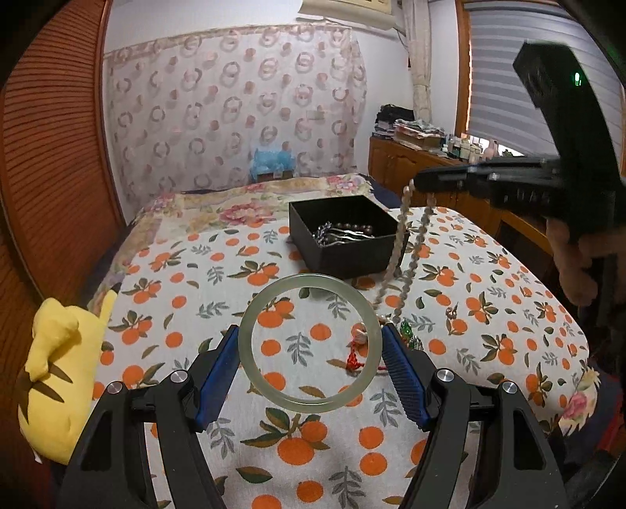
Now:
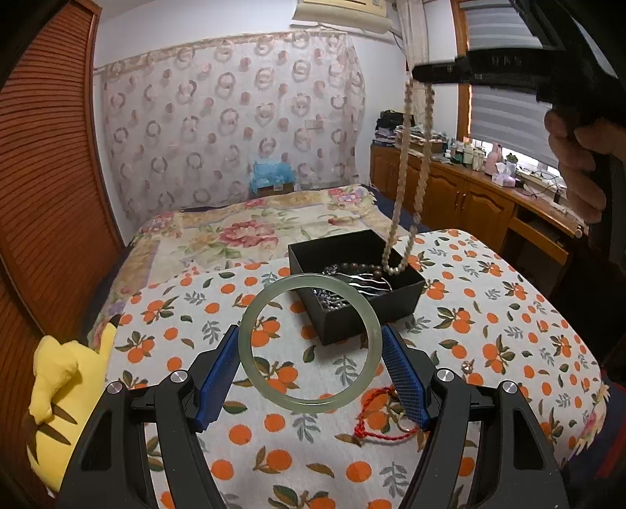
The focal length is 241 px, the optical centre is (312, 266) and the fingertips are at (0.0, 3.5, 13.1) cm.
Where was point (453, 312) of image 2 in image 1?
[438, 269]
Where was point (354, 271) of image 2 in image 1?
[347, 229]
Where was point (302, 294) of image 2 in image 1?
[300, 244]
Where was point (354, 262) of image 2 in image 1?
[348, 223]
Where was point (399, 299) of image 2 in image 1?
[386, 247]
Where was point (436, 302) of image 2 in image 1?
[421, 260]
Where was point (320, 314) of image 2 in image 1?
[316, 254]
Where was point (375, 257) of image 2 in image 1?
[367, 220]
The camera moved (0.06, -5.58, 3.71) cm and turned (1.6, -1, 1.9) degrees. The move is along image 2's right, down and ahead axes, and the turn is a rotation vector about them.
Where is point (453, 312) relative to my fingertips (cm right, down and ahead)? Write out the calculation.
Match in image 1: (438, 269)
Lens distortion: too large to triangulate
Depth by eye ≈ 28.6 cm
Right of the camera ≈ 19.3 cm
Down from the camera ≈ 6.3 cm
From the fingertips = (right, down, depth) - fingertips = (19.3, 6.3, 28.6) - (0.0, 3.5, 13.1) = (19.3, 2.8, 15.5) cm
Would the fingertips close on that exact spot? no
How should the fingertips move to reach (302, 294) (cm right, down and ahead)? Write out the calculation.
Match in image 1: (300, 244)
Lens distortion: small
With the camera's turn undone = (300, 244) rotated by (-1.6, 1, -1.9) degrees = (304, 251)
Disparity in y = 251 - 294 = -43 px
Pixels from centre = 251 - 266 = -15 px
Depth = (focal length × move down - pixels from centre × move ahead) / disparity = (241 × (-5.58) - (-15) × 3.71) / (-43) = (-1344.78 - (-55.65)) / (-43) = -1289.13 / (-43) = 30.0 cm
Right of the camera = (x - centre x) × depth / focal length = (302 - 312) × 30.0 / 241 = -1.2 cm
Down from the camera = (y - centre y) × depth / focal length = (294 - 266) × 30.0 / 241 = 3.5 cm
From the fingertips = (right, down, depth) - fingertips = (-1.2, 3.5, 30.0) - (0.0, 3.5, 13.1) = (-1.2, 0.0, 16.9) cm
Would the fingertips close on that exact spot? no
